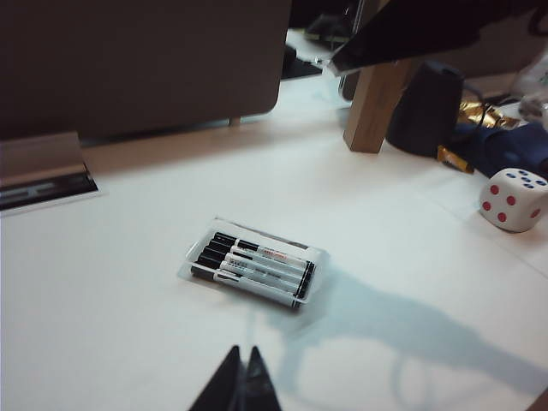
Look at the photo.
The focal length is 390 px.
The segment joining the surface at (323, 273) and the surface at (339, 146) has a length of three hundred ninety-one millimetres.
The camera is separated from the surface at (323, 273) by five hundred twenty-eight millimetres.
Between the surface at (156, 122) and the surface at (290, 391), the more distant from the lens is the surface at (156, 122).
A string stretched from the surface at (156, 122) to the surface at (280, 332) would measure four hundred eighty-two millimetres.
For the surface at (433, 57) versus the surface at (280, 332), the deeper object is the surface at (433, 57).
The estimated distance from the surface at (433, 57) to the surface at (353, 376) is nine hundred fifty-six millimetres.
Along the camera's viewing axis, the surface at (353, 376) is four hundred twelve millimetres out.
Looking through the camera, the surface at (339, 146) is about eight hundred forty-four millimetres away.
